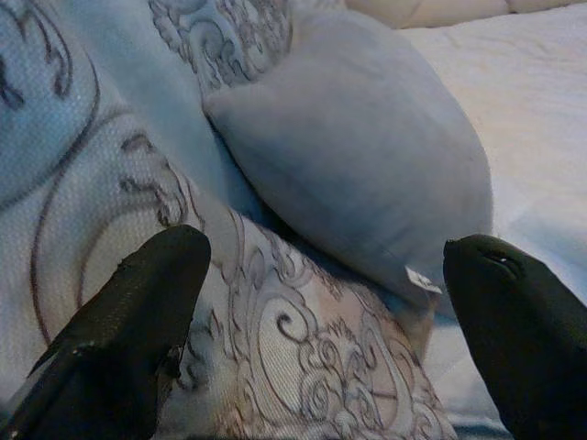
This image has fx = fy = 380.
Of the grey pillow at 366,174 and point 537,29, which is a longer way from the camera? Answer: point 537,29
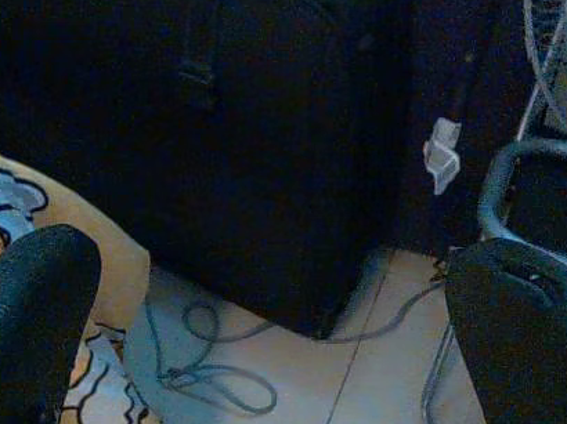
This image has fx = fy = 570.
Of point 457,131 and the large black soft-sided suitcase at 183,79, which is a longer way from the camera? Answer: point 457,131
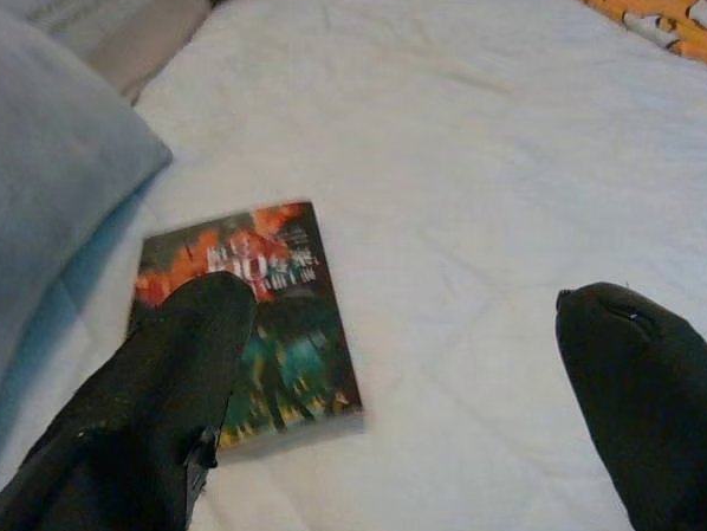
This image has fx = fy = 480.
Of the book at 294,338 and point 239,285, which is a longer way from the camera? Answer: the book at 294,338
